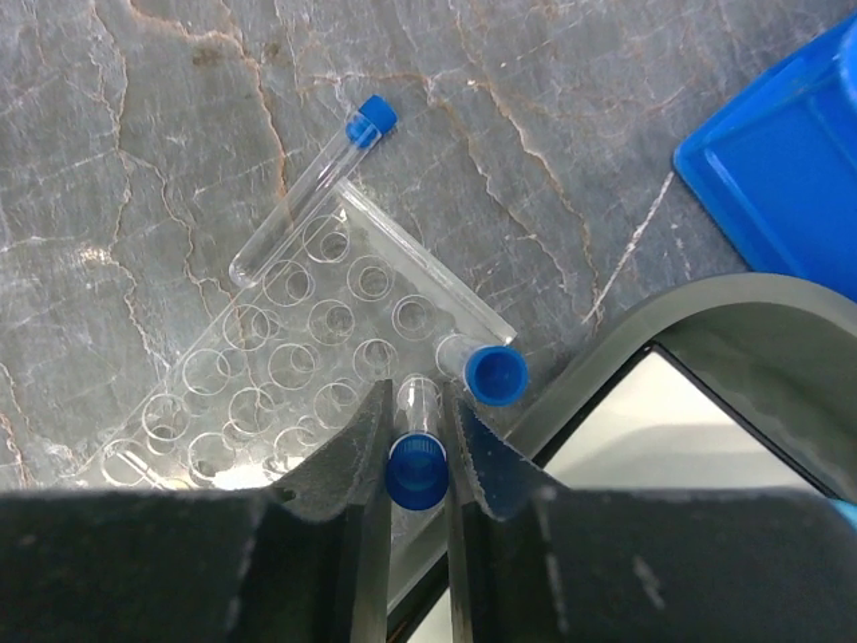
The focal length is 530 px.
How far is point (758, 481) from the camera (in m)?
0.178
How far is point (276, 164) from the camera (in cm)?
19.6
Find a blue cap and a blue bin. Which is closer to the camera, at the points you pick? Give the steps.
Blue cap: pixel (418, 476), depth ≈ 10.8 cm
Blue bin: pixel (769, 166), depth ≈ 16.7 cm
Compare the depths: 10.8 < 16.7
Answer: blue cap
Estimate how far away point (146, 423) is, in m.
0.195
